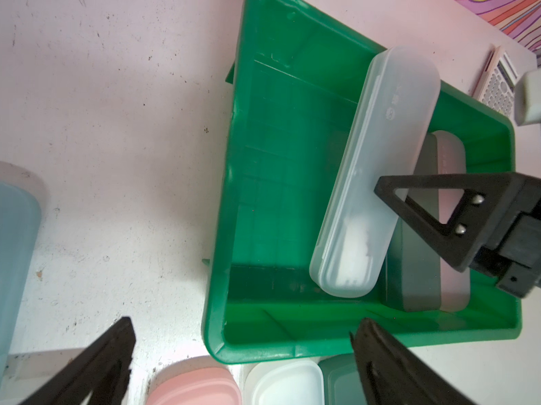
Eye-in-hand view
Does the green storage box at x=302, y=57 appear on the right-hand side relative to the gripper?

yes

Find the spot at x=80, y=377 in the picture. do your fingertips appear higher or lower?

higher

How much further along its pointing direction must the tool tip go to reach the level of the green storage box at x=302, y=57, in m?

0.190 metres

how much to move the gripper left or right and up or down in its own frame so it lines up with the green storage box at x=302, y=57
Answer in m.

right: 0.056 metres / up: 0.104 metres

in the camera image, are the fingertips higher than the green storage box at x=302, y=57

no

